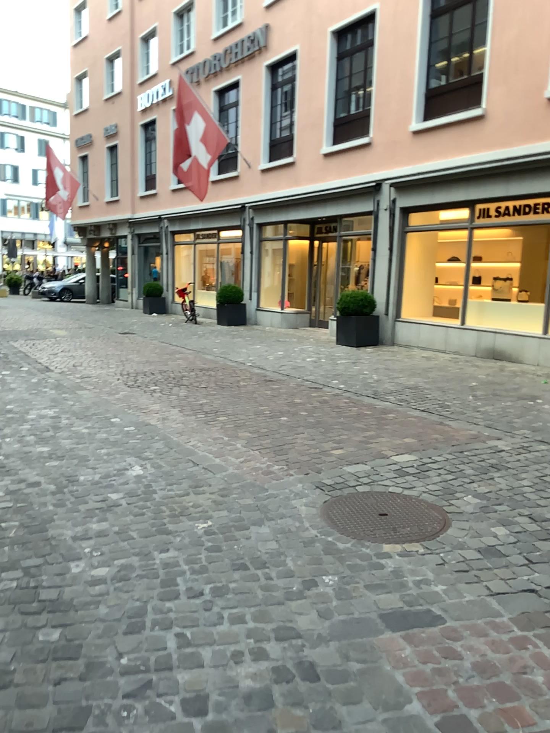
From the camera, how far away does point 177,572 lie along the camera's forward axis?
272cm

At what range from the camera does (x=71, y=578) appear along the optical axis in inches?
104

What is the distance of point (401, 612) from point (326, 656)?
17.2 inches

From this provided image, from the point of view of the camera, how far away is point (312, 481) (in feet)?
13.2

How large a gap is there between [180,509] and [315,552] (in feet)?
2.87

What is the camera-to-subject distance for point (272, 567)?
283 cm

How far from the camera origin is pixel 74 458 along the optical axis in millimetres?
4297

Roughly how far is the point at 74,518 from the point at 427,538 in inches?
73.7

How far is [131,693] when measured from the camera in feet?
6.35

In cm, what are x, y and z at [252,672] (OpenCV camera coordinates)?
(-7, 106, 206)

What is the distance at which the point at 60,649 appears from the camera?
2133 mm

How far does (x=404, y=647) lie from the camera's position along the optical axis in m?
2.22

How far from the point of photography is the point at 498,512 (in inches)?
137

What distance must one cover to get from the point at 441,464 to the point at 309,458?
946 mm

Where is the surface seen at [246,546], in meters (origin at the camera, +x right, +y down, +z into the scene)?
(-0.14, 0.94, 3.02)

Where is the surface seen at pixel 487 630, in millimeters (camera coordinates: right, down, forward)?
(821, 1046, 2340)

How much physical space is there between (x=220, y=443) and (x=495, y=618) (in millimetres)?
2759
